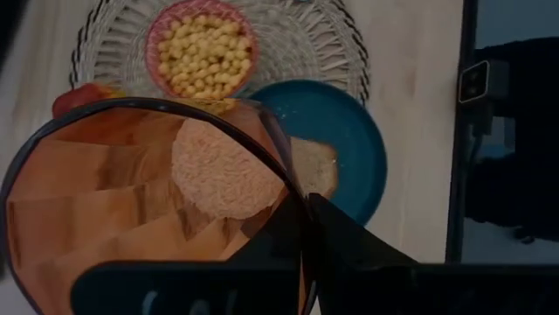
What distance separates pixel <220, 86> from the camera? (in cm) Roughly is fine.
32 centimetres
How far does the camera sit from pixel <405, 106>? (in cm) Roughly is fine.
38 centimetres
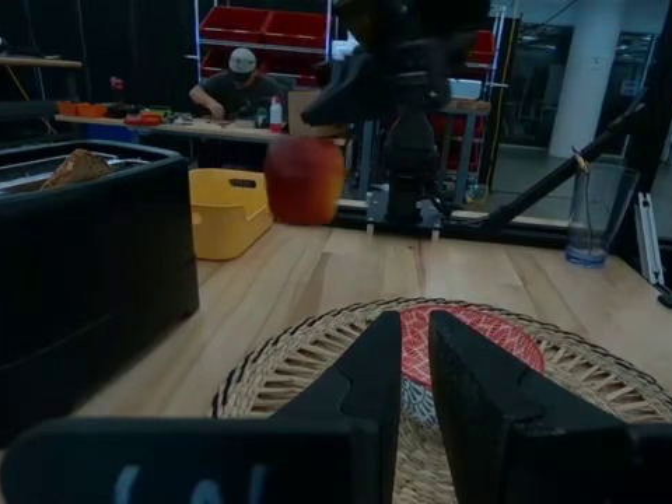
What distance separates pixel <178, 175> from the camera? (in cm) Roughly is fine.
43 centimetres
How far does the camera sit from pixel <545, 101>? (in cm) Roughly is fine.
488 centimetres
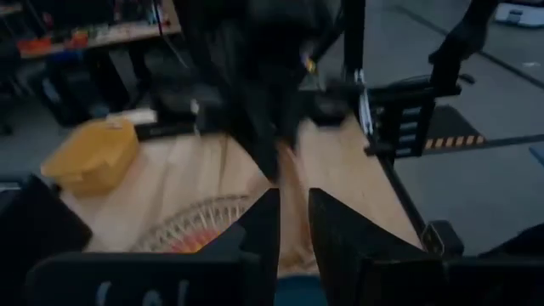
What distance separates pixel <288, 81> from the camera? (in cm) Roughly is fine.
24 centimetres
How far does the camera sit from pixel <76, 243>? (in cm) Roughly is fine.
49 centimetres
